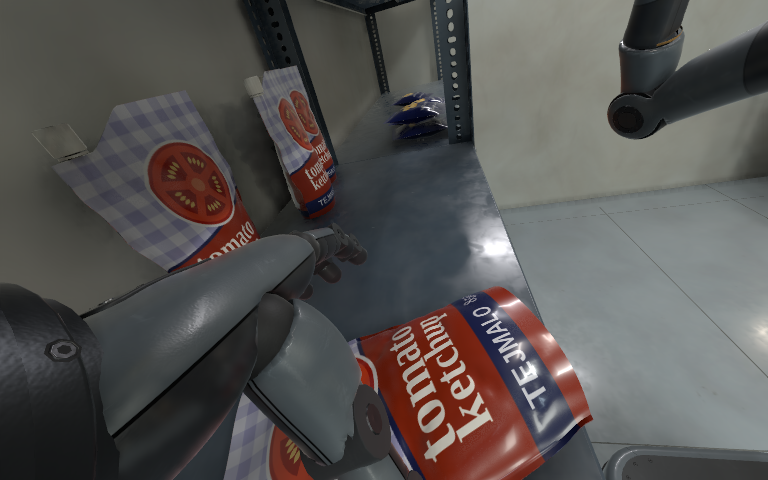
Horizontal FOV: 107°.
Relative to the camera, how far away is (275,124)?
0.401m

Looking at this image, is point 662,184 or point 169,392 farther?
point 662,184

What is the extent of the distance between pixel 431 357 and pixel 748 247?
2.196m

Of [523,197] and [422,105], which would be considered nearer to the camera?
[422,105]

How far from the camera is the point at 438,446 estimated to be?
0.453ft

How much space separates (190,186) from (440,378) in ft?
0.936

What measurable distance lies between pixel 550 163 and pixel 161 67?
2.157 metres

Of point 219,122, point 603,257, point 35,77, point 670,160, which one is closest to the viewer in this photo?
point 35,77

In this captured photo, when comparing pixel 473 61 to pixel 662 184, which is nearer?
pixel 473 61

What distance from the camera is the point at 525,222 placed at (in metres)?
1.996

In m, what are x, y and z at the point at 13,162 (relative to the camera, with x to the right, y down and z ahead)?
(-0.297, -0.062, 0.227)

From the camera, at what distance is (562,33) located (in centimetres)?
154.2

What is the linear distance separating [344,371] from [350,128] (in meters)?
1.117

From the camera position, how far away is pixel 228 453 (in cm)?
20.7

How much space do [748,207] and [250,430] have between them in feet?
8.698

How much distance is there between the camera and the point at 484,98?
1.771 m

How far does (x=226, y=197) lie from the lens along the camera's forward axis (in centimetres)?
31.5

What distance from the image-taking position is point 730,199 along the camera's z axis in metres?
1.725

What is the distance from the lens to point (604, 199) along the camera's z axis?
6.585 feet

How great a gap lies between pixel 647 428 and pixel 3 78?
5.161 ft

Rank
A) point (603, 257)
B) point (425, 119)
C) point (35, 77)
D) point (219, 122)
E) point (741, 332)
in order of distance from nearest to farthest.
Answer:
point (35, 77), point (219, 122), point (425, 119), point (741, 332), point (603, 257)

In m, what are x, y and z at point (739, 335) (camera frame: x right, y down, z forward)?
(1.388, 0.373, 1.106)

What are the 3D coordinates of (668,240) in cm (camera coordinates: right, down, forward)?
(158.1, 0.3, 157.3)
